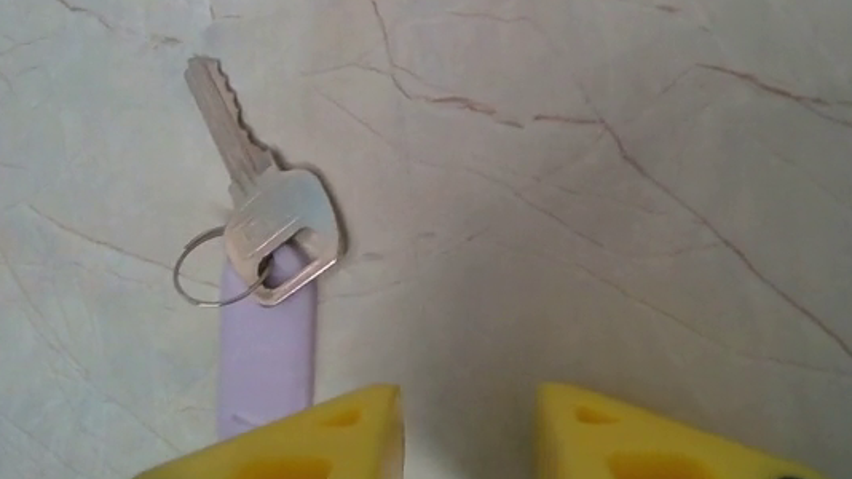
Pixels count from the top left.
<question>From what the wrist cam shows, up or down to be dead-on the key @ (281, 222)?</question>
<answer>Up</answer>
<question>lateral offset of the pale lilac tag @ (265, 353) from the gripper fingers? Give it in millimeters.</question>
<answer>Left: 38 millimeters</answer>
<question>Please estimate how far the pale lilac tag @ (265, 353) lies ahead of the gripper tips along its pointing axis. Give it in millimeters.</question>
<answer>25 millimeters</answer>
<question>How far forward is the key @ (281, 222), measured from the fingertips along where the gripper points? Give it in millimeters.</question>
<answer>33 millimeters</answer>
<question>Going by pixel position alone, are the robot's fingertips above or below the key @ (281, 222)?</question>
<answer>Below</answer>
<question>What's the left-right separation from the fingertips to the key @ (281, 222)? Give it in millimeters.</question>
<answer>Left: 34 millimeters</answer>
